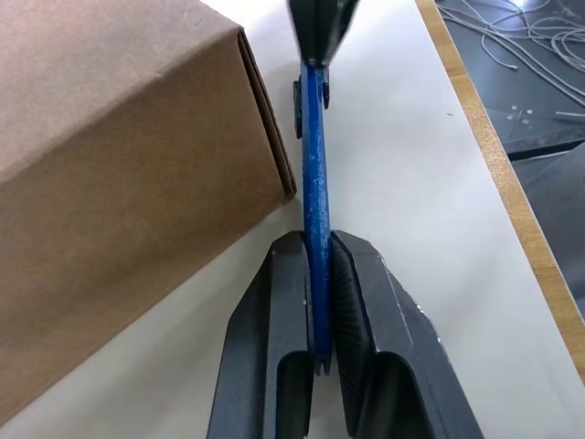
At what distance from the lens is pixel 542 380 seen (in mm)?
83

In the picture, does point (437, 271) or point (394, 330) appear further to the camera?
point (437, 271)

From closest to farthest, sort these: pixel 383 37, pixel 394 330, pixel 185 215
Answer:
pixel 394 330 < pixel 185 215 < pixel 383 37

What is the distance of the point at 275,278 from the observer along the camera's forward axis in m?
0.072

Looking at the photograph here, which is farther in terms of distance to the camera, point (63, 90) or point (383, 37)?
point (383, 37)

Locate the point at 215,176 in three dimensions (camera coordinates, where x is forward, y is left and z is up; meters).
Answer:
(0.083, 0.018, 0.010)

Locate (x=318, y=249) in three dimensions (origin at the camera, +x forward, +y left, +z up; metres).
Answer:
(0.091, -0.007, -0.007)

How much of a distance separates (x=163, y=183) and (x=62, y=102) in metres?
0.022

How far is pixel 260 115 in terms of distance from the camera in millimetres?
81

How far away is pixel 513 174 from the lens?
0.367 feet

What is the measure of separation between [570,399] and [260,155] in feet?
0.298

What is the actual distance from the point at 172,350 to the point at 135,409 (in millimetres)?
17

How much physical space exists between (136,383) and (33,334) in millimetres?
29

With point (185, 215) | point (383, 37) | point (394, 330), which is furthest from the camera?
point (383, 37)

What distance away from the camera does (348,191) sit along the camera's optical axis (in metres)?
0.116

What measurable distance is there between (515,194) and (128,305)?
0.116 metres

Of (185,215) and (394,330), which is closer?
(394,330)

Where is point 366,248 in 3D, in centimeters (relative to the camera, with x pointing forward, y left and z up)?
(8.5, -1.8, -0.6)

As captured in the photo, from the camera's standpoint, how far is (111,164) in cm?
6.5

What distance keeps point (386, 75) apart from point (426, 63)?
17 millimetres

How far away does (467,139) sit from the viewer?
120 millimetres

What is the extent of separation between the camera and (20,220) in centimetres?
6.1

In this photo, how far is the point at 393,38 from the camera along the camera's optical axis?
0.500 feet
